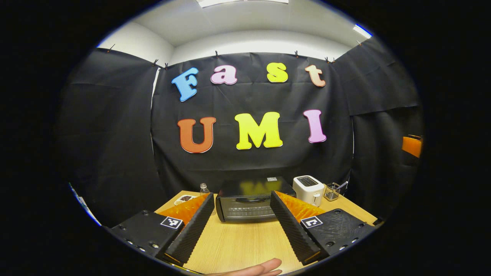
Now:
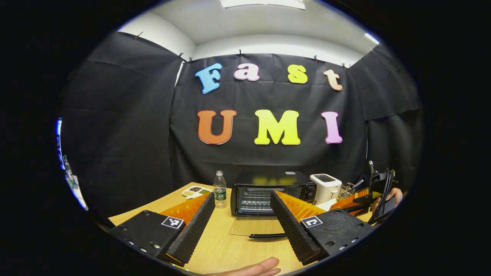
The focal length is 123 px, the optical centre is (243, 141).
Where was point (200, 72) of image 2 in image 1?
[176, 79]
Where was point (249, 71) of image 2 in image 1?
[226, 74]
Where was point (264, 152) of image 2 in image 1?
[247, 156]
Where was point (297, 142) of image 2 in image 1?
[280, 143]
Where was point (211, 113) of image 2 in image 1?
[191, 122]
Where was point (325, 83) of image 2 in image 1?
[307, 80]
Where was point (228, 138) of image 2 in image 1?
[210, 146]
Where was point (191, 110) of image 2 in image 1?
[171, 120]
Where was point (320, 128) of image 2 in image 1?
[302, 127]
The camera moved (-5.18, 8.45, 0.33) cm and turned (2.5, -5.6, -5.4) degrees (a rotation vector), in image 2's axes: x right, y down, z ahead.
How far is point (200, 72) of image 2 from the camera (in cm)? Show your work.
In image 1: (176, 79)
Lens distortion: too large to triangulate
Estimated depth ≈ 97.6 cm
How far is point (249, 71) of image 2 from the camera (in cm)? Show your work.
In image 1: (226, 74)
Lens distortion: too large to triangulate
Estimated depth ≈ 96.3 cm
